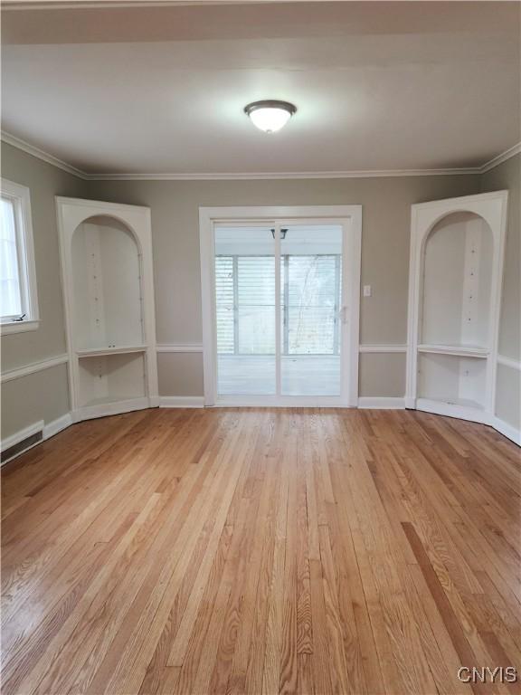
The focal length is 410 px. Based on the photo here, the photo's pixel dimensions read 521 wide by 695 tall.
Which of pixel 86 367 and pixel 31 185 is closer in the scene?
pixel 31 185

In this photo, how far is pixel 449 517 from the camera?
2420mm

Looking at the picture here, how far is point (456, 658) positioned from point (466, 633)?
140mm

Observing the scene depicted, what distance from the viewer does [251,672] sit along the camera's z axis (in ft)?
4.79

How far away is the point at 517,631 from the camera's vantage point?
1.62 m

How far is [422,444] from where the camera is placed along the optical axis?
354cm

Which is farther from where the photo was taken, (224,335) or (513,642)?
(224,335)

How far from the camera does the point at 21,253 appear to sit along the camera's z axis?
3.46 metres

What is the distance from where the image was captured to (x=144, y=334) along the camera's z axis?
15.1 feet

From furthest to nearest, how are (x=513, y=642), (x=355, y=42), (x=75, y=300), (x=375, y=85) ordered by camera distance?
(x=75, y=300), (x=375, y=85), (x=355, y=42), (x=513, y=642)

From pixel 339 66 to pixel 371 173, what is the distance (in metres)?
2.24

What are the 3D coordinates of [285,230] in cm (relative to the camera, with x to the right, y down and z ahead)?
(27, -129, 454)

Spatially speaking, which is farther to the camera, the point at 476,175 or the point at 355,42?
the point at 476,175

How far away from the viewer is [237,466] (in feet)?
10.4

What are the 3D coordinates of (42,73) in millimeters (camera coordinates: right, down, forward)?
(-1206, -1511, 2268)

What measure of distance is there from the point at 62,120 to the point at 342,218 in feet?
9.01

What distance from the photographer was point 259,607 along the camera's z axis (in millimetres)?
1753

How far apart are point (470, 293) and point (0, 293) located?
4.38 metres

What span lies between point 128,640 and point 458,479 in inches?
91.3

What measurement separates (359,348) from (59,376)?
310cm

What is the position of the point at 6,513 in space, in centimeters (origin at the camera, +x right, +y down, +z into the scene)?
(-154, 101, 249)

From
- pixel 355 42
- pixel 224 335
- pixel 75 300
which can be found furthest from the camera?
pixel 224 335

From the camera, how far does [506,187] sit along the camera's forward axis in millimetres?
3752
